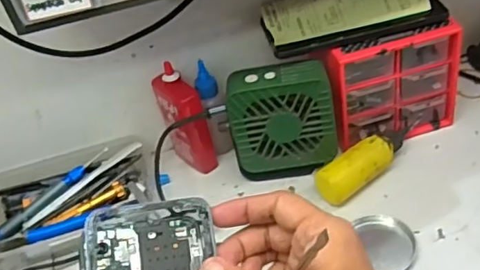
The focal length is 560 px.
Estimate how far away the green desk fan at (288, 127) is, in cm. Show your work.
Edges: (273, 65), (290, 177)
Real span: about 11.0 cm
Apparent span = sqrt((290 - 273)^2 + (177 - 65)^2) = 113 px
Depth = focal length * real span / apparent span = 560 * 11.0 / 113 = 54.5 cm
